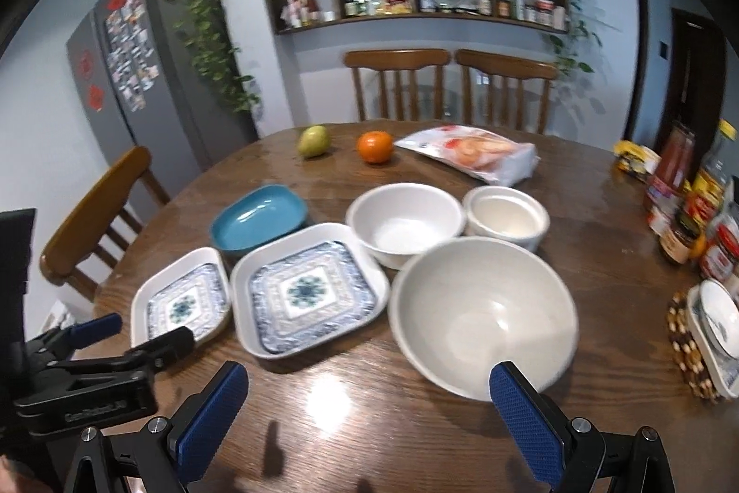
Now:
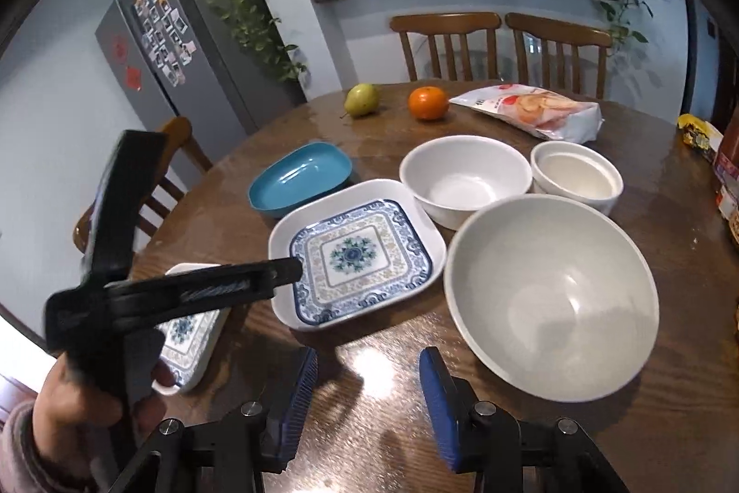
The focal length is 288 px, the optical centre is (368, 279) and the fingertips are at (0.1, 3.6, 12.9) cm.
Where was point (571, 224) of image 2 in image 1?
[499, 260]
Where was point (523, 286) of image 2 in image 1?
[459, 314]
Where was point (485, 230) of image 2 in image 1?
[423, 270]
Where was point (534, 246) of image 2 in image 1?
[467, 281]
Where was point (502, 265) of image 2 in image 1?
[440, 298]
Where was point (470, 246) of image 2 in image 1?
[411, 284]
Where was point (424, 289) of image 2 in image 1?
[371, 320]
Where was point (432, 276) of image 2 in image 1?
[377, 309]
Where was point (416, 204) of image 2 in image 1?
[361, 247]
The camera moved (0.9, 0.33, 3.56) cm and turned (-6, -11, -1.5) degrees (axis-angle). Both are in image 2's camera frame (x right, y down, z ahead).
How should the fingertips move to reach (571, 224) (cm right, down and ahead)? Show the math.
In image 1: (499, 260)
Lens distortion: too large to triangulate
Estimated depth ≈ 16.7 cm
Right of the camera ≈ 14.6 cm
Down from the camera ≈ -4.0 cm
From the fingertips = (right, down, depth) - fingertips = (14.6, -4.0, 16.7) - (0.1, 3.6, 12.9) = (14.5, -7.6, 3.8) cm
If I closed now, would that point be between the fingertips? no
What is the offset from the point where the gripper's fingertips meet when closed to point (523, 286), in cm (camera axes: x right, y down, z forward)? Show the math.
In image 1: (459, 314)
Lens distortion: too large to triangulate
Estimated depth ≈ 19.0 cm
Right of the camera ≈ 11.4 cm
Down from the camera ≈ 0.5 cm
From the fingertips = (right, down, depth) - fingertips = (11.4, 0.5, 19.0) - (0.1, 3.6, 12.9) = (11.3, -3.1, 6.1) cm
If I closed now, would that point be between the fingertips? no
